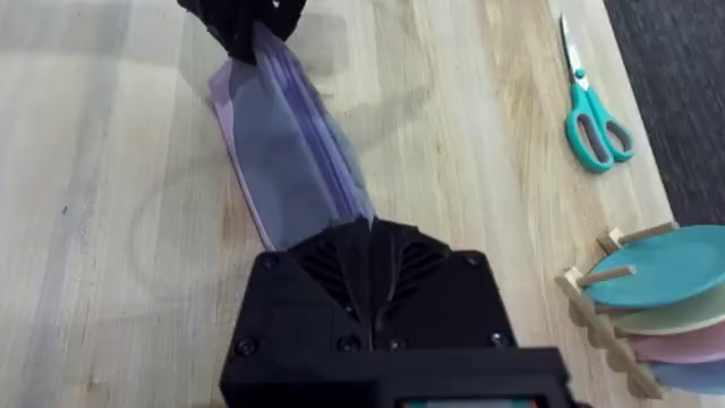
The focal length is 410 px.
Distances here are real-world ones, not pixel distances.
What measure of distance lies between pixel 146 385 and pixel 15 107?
0.774 ft

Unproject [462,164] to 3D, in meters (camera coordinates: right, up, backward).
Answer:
(0.091, 0.032, -0.398)

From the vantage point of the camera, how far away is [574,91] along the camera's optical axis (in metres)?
0.46

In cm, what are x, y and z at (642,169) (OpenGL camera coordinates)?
(30.0, 3.1, -45.1)

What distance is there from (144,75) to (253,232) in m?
0.17

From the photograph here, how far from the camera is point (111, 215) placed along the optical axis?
30.8 cm

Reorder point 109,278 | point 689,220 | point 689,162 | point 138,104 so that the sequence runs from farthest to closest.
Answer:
point 689,162
point 689,220
point 138,104
point 109,278

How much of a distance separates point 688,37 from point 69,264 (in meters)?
2.57

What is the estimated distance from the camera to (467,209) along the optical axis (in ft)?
1.25

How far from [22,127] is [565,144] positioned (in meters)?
0.49

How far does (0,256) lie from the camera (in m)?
0.28

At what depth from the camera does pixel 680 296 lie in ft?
0.91

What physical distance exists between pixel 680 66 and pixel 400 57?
81.66 inches

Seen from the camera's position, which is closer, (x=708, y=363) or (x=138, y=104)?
(x=708, y=363)

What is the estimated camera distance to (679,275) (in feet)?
0.98

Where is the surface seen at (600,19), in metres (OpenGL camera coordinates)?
(0.296, 0.226, -0.525)

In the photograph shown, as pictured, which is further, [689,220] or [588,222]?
[689,220]

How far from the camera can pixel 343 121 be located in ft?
1.26

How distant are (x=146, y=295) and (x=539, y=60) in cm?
45.6

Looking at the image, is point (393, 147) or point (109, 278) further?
point (393, 147)

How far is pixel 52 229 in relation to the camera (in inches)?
11.62

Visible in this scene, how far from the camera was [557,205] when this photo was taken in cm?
40.8

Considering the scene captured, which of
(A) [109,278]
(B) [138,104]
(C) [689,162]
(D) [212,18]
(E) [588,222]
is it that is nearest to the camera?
(D) [212,18]
